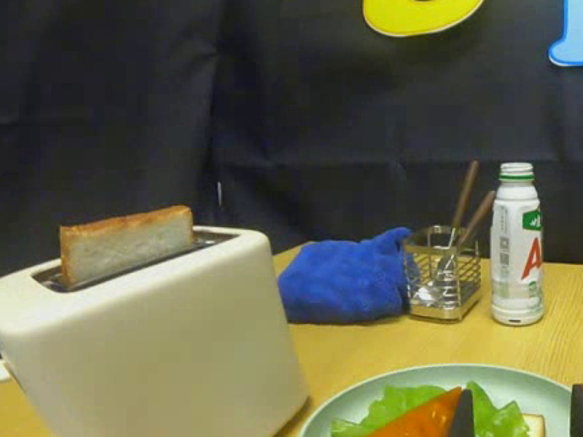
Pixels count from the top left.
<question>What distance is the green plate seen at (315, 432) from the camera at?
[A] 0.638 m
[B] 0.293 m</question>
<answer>[B]</answer>
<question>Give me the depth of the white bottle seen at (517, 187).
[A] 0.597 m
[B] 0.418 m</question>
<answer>[B]</answer>
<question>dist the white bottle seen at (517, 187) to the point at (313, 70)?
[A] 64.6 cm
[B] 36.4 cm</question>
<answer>[A]</answer>
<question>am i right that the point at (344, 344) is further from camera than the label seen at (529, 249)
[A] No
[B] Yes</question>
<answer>[B]</answer>
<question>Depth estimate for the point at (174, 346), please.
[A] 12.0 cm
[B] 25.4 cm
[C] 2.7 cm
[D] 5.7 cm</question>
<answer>[B]</answer>
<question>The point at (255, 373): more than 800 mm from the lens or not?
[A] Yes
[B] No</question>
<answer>[B]</answer>
